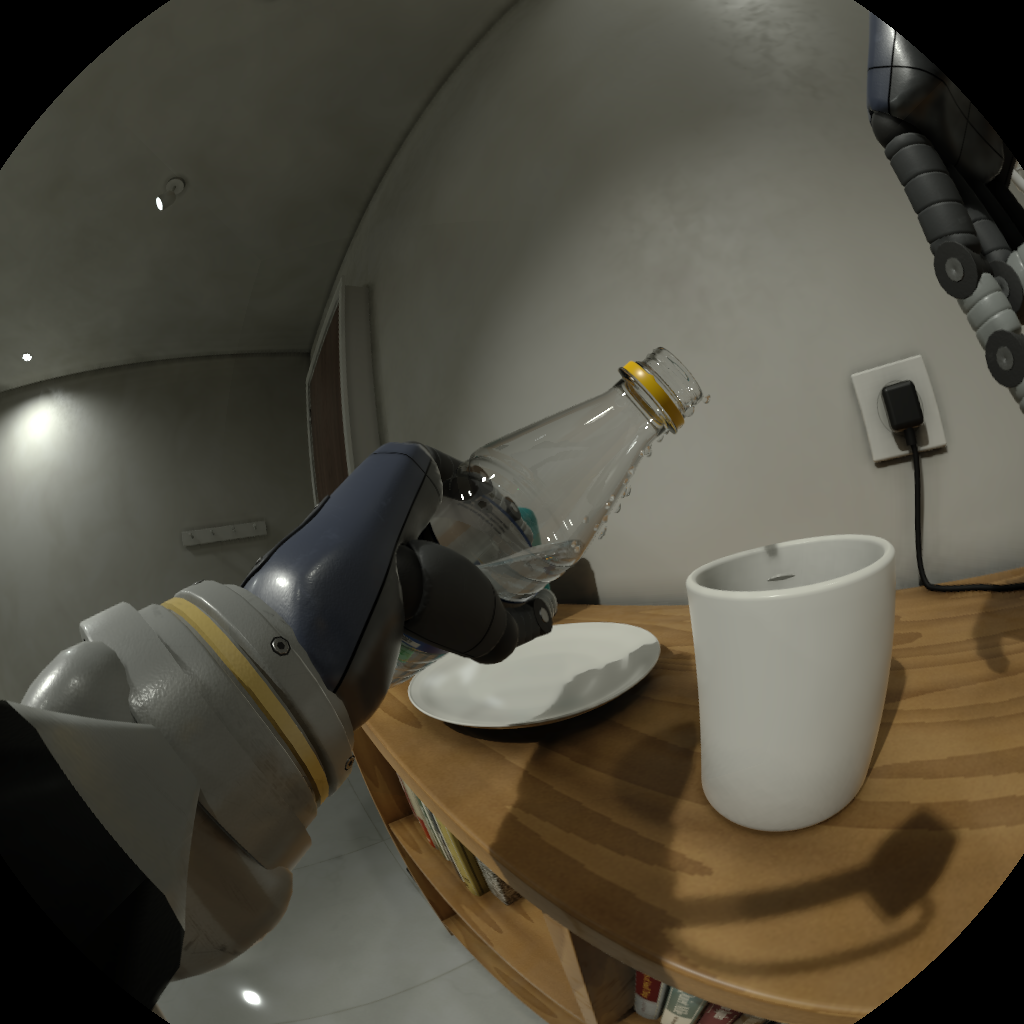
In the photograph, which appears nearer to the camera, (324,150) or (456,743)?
(456,743)

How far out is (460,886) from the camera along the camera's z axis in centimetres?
34.4

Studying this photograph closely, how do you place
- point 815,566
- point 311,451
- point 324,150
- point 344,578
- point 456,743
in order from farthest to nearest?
1. point 311,451
2. point 324,150
3. point 456,743
4. point 815,566
5. point 344,578

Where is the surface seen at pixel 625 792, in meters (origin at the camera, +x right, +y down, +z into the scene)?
(0.050, 0.124, 0.126)

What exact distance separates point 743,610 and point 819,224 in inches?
16.75

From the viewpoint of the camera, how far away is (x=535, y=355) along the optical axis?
1.841 feet

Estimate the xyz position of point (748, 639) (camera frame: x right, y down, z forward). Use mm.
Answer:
(65, 35, 84)

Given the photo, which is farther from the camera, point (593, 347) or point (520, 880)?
point (593, 347)

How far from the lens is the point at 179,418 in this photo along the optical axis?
1.730 m

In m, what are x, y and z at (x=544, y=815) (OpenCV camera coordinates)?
(0.014, 0.131, 0.123)

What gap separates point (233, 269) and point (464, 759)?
2322mm

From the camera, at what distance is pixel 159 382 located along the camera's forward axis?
1627 millimetres

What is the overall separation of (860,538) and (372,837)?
151.7cm

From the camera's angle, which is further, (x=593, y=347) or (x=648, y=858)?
(x=593, y=347)

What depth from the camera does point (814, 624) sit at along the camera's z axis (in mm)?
70

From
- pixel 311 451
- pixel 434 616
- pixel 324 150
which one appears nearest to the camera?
pixel 434 616

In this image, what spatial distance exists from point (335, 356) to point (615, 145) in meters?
1.218

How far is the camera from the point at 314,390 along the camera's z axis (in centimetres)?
165.1

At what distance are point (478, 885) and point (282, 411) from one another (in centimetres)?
274.8

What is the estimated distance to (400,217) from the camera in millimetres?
946

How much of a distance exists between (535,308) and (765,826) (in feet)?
2.126

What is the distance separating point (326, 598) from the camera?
7.0 centimetres

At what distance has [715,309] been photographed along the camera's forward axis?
0.327 metres
